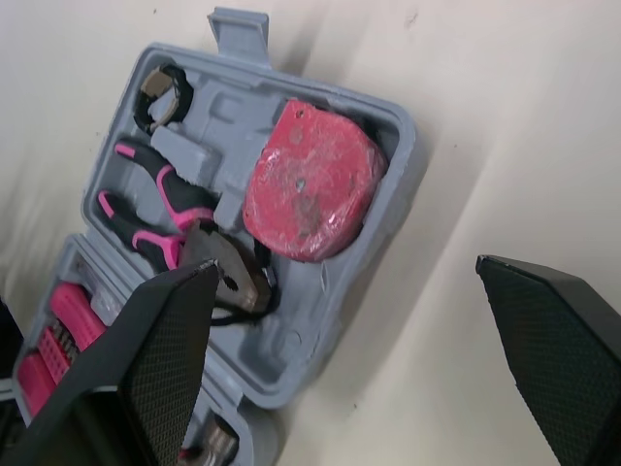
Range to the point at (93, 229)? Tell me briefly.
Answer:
The range from the camera to the point at (93, 229) is 24.1 cm.
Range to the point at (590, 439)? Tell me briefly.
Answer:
The range from the camera to the point at (590, 439) is 6.3 cm.
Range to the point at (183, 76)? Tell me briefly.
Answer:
The range from the camera to the point at (183, 76) is 21.7 cm.
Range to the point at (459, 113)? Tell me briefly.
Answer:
The range from the camera to the point at (459, 113) is 14.1 cm.
